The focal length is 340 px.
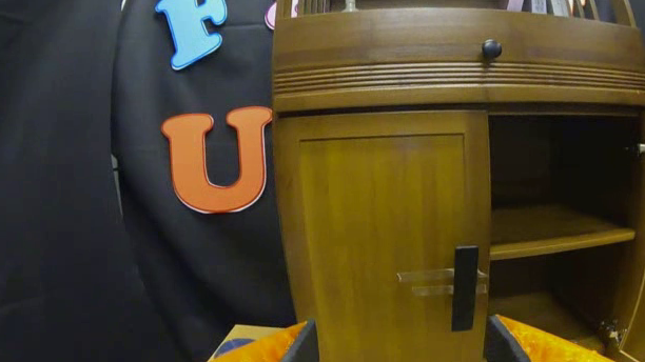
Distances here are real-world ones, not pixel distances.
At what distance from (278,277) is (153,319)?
432 mm

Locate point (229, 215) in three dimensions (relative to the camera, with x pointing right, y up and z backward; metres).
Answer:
(-0.250, -0.100, -0.866)

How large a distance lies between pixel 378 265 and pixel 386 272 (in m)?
0.01

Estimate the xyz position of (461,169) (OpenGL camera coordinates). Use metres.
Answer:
(0.157, 0.015, -0.361)

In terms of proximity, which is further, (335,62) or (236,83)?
(236,83)

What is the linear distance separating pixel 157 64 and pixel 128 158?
0.995 ft

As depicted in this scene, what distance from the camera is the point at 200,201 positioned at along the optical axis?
864 millimetres

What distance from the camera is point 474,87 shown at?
34.5 cm

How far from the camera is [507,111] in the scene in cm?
34.6

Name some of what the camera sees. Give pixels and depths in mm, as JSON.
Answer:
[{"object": "inner shelf", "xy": [553, 232], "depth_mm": 402}, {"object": "shoe cabinet", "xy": [460, 142], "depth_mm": 358}]

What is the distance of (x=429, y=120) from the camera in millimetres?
364

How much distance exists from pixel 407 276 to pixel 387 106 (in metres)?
0.23

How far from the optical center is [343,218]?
0.40 m

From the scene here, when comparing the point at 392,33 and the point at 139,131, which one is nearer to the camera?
the point at 392,33

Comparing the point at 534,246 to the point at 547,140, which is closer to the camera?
the point at 534,246

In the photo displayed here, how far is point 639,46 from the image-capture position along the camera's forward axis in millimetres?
281

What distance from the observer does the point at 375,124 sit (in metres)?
0.38

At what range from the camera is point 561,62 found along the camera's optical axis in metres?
0.32
